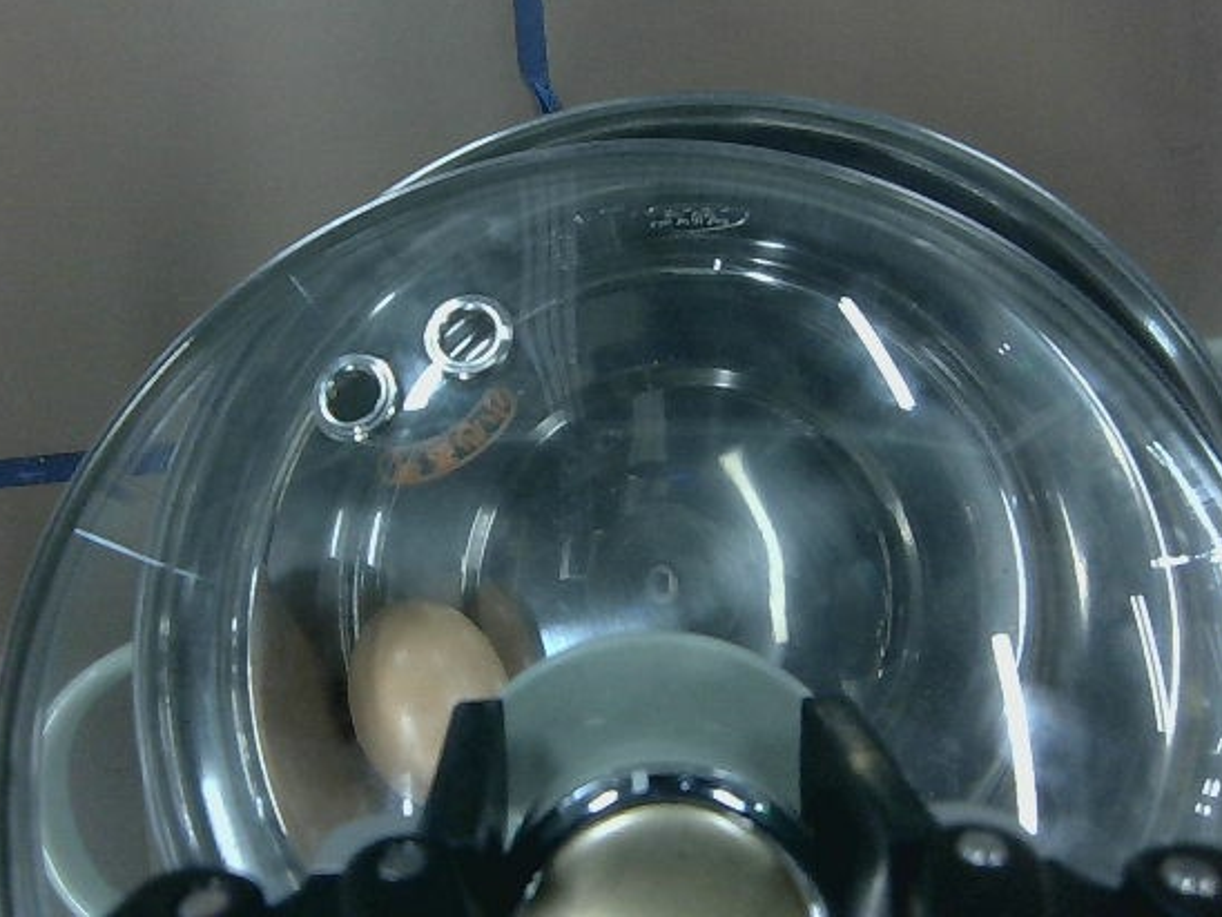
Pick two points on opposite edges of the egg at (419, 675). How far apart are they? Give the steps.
True span ≈ 4.3 cm
Opposite edges: (366, 751), (463, 615)
Span in the image = √((463 − 366)² + (751 − 615)²) = 167 px
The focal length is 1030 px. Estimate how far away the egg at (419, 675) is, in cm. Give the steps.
Depth = focal length × true span ÷ span in the image = 1030 × 4.3 ÷ 167 = 26.5 cm
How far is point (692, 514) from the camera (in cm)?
29.6
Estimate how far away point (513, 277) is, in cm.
23.8
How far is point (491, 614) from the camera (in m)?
0.29
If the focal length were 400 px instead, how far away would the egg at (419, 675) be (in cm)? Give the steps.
Depth = focal length × true span ÷ span in the image = 400 × 4.3 ÷ 167 = 10.3 cm
